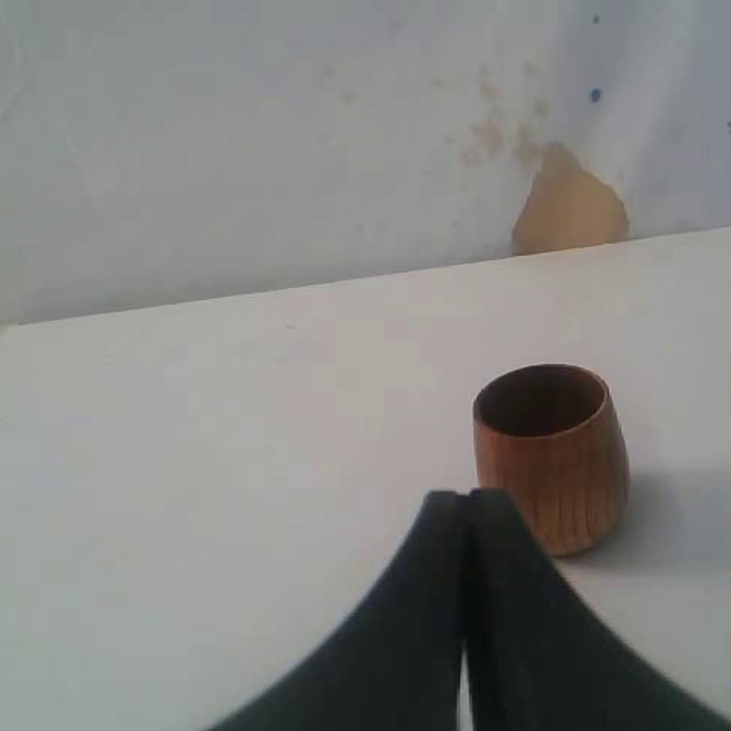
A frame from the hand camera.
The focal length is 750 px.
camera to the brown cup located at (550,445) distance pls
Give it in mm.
The camera is 320 millimeters from the brown cup located at (550,445).
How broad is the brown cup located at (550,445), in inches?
Approximately 2.7 inches.
